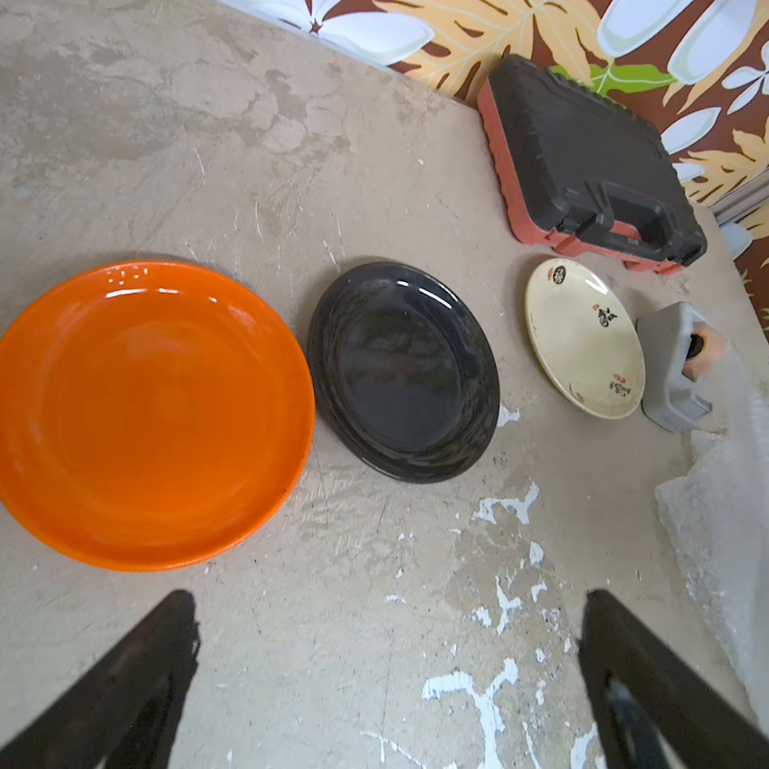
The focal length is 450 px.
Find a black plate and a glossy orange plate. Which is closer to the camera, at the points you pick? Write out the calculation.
Black plate: pixel (404, 370), depth ≈ 31.5 cm
Glossy orange plate: pixel (142, 412), depth ≈ 23.0 cm
Depths: 23.0 < 31.5
Closer to the camera: glossy orange plate
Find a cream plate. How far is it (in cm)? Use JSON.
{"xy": [584, 337], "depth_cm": 44.1}
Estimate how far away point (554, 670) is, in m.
0.299
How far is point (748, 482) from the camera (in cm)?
49.6
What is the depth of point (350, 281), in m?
0.311
